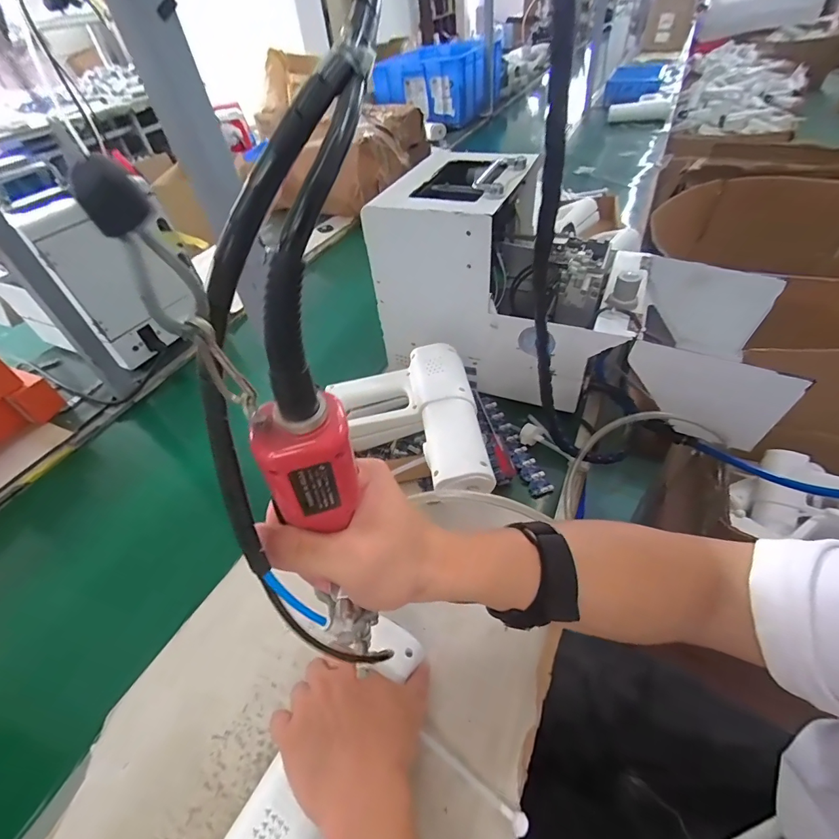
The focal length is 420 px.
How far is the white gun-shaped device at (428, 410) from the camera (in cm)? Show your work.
Edge pixels: (421, 346), (485, 492)
Physical size ≈ 18.9 cm
Size in pixels = √((485 − 421)² + (492 − 346)²) = 159 px
Depth = focal length × physical size ÷ size in pixels = 420 × 18.9 ÷ 159 = 49.9 cm
